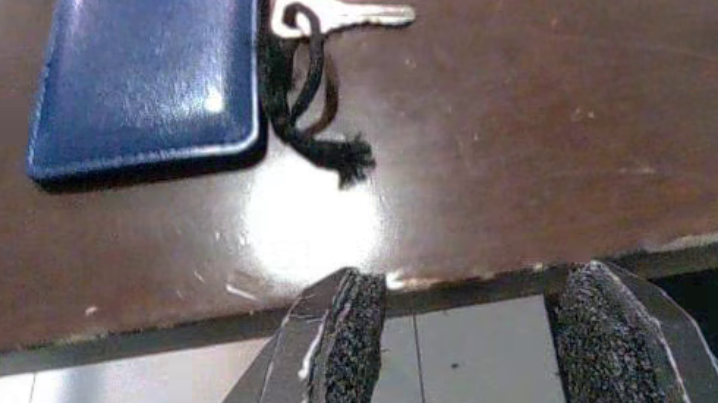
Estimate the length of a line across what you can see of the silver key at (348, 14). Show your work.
Real size: about 4.9 cm
Edges: (273, 14), (415, 14)
Size in pixels = 415 - 273 = 142 px
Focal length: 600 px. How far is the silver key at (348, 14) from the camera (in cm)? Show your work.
Distance from the camera = focal length * real size / size in pixels = 600 * 4.9 / 142 = 20.7 cm
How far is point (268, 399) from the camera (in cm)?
7.3
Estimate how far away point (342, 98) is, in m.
0.186
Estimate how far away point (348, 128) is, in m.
0.181
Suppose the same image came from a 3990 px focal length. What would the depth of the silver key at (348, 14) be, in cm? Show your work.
Distance from the camera = focal length * real size / size in pixels = 3990 * 4.9 / 142 = 137.7 cm
